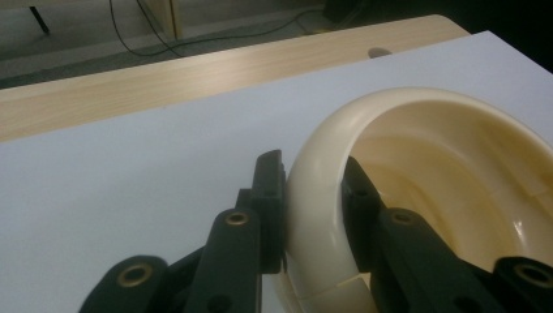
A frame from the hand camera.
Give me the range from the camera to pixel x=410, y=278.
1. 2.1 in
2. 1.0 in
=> 1. 2.1 in
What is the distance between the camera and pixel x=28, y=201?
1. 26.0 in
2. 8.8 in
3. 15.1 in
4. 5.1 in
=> 2. 8.8 in
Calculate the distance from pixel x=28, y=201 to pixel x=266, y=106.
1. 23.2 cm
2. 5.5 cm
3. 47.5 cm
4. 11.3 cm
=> 1. 23.2 cm
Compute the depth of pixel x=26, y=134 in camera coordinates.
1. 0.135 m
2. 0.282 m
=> 2. 0.282 m
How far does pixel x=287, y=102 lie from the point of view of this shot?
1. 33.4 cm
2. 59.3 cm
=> 1. 33.4 cm
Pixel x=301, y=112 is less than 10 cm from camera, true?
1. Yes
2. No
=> 2. No
